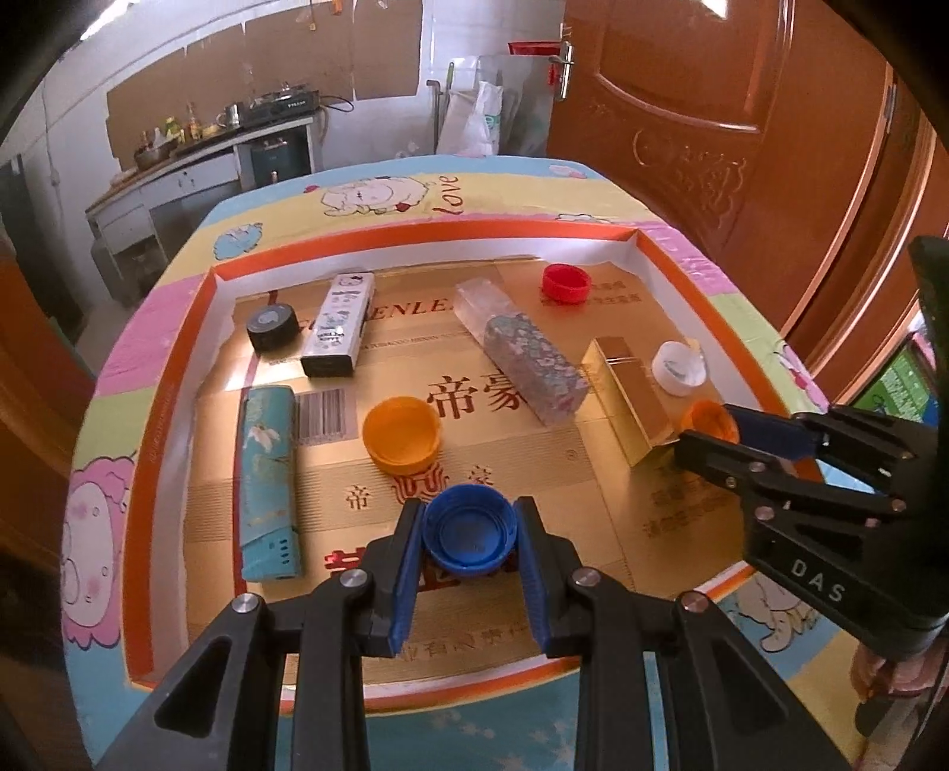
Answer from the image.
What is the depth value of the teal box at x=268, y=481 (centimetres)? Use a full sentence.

Looking through the camera, the teal box at x=268, y=481 is about 12.0 cm away.

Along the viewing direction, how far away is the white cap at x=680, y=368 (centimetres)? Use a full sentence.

The z-distance from the camera to the white cap at x=680, y=368 is 16.8 cm.

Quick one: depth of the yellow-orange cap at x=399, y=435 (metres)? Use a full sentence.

Relative to the camera, the yellow-orange cap at x=399, y=435 sits at a depth of 0.138 m.

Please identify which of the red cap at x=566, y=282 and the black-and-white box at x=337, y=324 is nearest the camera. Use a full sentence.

Of the red cap at x=566, y=282 and the black-and-white box at x=337, y=324, the shallower in depth is the black-and-white box.

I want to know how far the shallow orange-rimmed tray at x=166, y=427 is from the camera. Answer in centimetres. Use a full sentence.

The camera is separated from the shallow orange-rimmed tray at x=166, y=427 by 12.2 cm.

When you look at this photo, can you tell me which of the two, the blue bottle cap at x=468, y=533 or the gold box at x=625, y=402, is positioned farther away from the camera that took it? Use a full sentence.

For the blue bottle cap at x=468, y=533 versus the gold box at x=625, y=402, the deeper object is the gold box.

